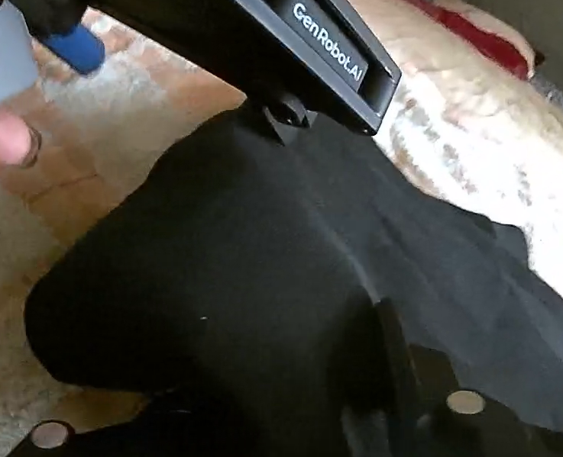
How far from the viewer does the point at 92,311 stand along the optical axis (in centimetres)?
10.9

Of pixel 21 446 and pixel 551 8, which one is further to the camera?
pixel 551 8

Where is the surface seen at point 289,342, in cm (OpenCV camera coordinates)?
(0.2, 2.8, 11.1)

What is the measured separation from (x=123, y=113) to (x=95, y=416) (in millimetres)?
137

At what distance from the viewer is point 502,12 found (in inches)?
60.47

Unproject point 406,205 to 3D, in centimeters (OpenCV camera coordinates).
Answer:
(5.7, -1.0, 21.1)

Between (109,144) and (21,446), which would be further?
(109,144)

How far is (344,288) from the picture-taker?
0.126 metres

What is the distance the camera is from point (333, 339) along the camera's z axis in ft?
0.377

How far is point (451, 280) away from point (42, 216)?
15.5cm

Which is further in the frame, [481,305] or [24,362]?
[481,305]

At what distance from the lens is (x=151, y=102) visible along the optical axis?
0.214 m

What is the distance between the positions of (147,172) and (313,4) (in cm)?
11.4

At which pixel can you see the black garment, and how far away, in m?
[269,274], 0.121 m

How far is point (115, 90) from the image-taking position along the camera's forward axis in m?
0.208

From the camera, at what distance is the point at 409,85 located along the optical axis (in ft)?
1.539

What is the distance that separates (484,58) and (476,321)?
4.617ft

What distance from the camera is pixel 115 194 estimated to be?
0.166 m
